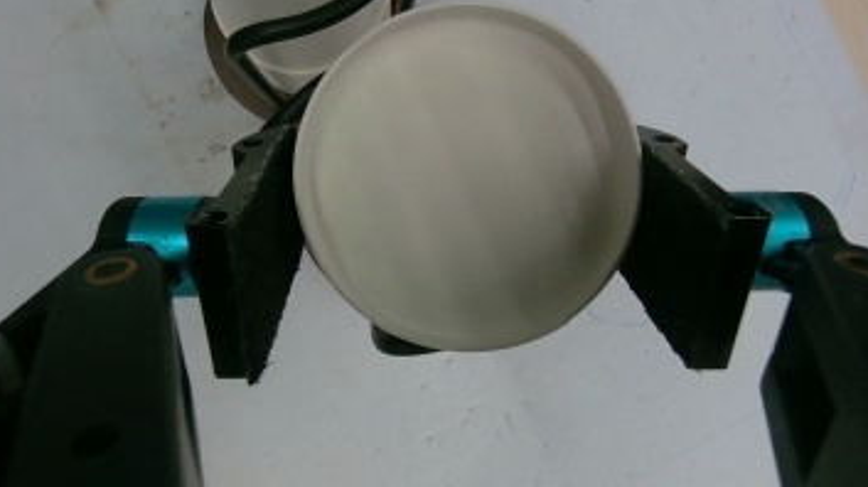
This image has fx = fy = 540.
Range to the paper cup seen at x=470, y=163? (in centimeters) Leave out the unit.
9.5
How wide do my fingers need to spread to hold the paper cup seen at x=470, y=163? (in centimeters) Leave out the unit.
6.0
